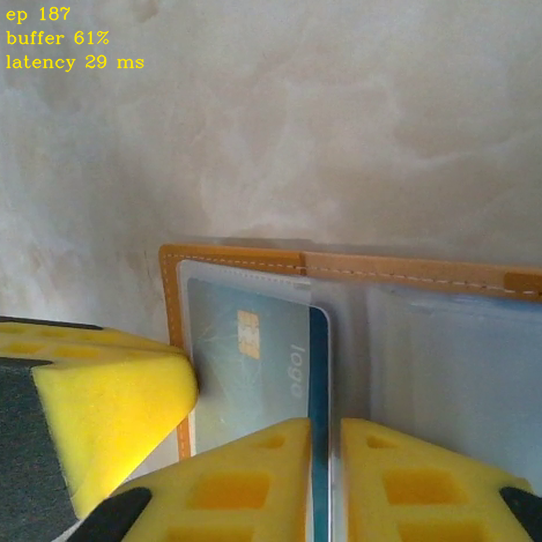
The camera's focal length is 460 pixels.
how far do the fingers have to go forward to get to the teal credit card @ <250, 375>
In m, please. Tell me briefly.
Roughly 0.022 meters ahead of the tips.
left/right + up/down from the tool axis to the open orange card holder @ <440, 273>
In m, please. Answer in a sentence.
Jog 0.020 meters right and 0.037 meters up.
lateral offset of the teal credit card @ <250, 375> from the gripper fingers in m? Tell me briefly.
Estimate: 0.019 meters left.
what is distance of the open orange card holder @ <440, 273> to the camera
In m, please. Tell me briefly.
0.081 meters or so.
